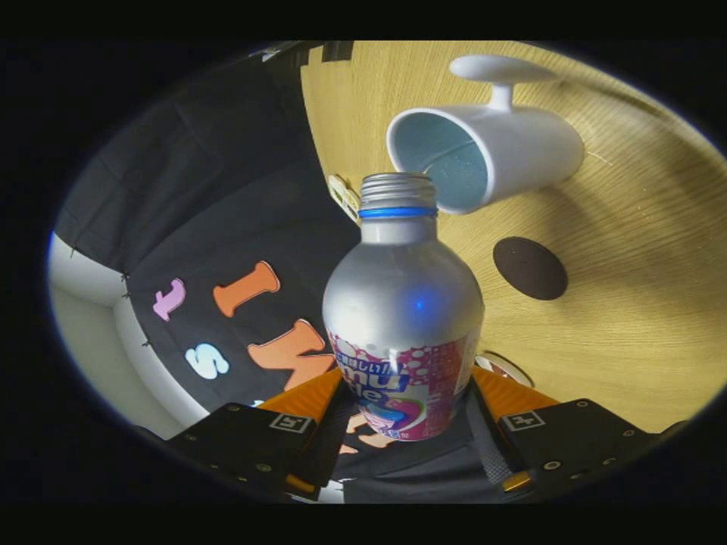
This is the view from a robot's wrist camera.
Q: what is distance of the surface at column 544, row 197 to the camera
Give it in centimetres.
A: It's roughly 14.6 cm from the lens.
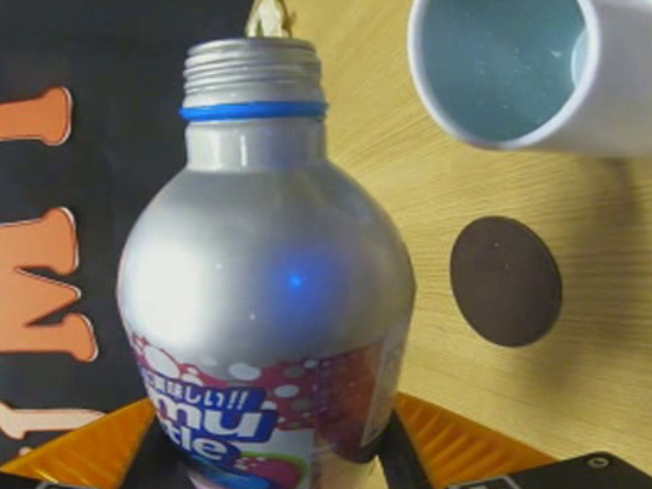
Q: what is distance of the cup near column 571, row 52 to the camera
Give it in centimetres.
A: It's roughly 14.3 cm from the lens.
